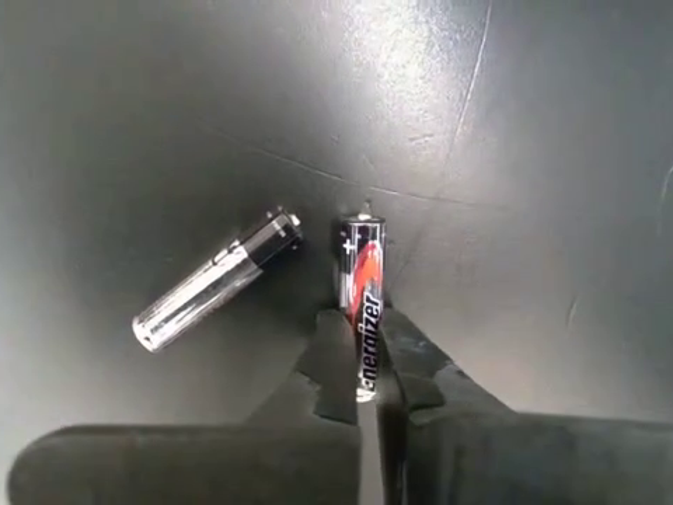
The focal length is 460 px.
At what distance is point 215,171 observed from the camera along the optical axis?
0.10 metres

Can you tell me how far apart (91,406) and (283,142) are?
0.266 ft

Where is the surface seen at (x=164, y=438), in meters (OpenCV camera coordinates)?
(-0.013, 0.014, 0.033)

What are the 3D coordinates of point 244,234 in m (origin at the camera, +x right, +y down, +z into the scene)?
(-0.022, -0.004, 0.105)

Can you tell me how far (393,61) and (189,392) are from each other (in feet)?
0.31

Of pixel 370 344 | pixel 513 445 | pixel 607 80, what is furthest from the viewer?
pixel 607 80

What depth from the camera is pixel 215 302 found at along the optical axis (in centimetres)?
10.6

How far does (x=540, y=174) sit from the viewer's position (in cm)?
11.2

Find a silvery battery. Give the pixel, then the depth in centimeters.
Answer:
(215, 281), 10.5 centimeters

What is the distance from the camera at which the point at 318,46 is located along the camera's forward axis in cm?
10.0

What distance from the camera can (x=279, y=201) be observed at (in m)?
0.10

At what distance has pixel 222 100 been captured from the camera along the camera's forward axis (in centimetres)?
9.9

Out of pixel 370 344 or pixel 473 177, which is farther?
pixel 473 177

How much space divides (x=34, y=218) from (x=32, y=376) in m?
0.04

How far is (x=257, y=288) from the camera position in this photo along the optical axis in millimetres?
109

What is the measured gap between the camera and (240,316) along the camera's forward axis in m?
0.11

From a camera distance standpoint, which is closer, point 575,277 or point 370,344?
point 370,344

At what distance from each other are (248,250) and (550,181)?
0.07 m
